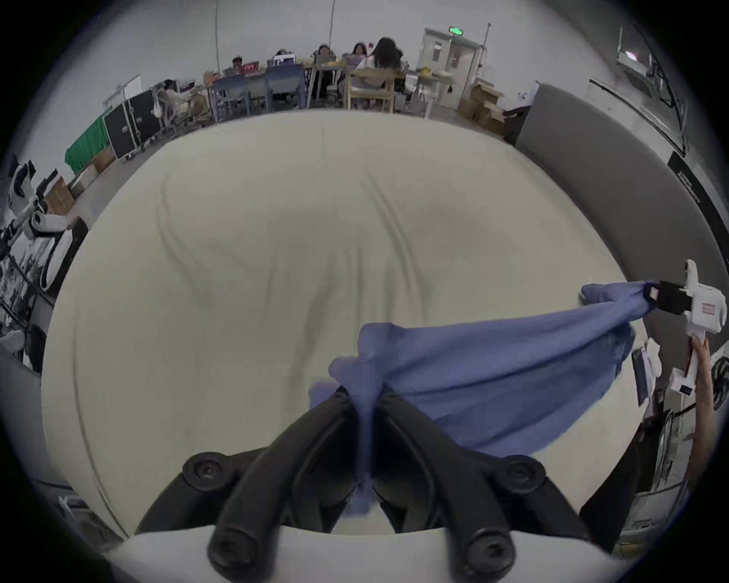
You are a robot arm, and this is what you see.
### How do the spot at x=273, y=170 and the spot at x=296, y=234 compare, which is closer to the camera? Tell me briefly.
The spot at x=296, y=234, it seems.

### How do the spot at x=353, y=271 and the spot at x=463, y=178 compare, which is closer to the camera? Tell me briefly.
The spot at x=353, y=271, it seems.

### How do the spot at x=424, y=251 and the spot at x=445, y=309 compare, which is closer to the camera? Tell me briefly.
The spot at x=445, y=309, it seems.

